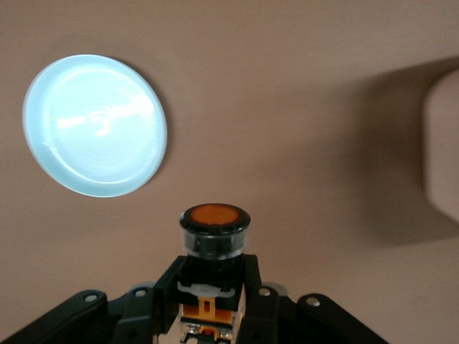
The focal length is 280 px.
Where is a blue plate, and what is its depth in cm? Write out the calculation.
Pixel: (95, 121)
Edges: (24, 125), (166, 125)
Apparent span = 166 - 24 = 142 px
True span ≈ 18.4 cm
Depth = focal length × true span / apparent span = 280 × 18.4 / 142 = 36.3 cm
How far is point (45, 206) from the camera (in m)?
0.408
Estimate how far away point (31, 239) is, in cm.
42.2
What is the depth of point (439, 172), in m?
0.354
